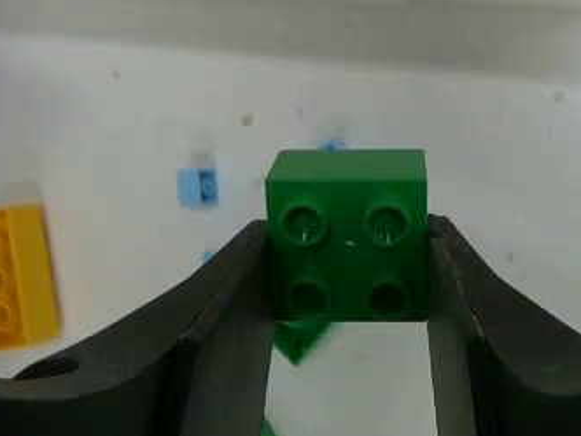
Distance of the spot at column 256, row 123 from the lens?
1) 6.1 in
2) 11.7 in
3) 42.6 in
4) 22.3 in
2
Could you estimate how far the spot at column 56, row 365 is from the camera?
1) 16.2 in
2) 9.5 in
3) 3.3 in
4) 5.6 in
3
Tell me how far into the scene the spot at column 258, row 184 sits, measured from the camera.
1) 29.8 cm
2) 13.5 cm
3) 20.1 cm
1
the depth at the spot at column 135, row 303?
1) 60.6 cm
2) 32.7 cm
2
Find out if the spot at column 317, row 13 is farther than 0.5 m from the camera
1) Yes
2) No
2
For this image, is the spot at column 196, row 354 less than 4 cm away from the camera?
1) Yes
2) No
2
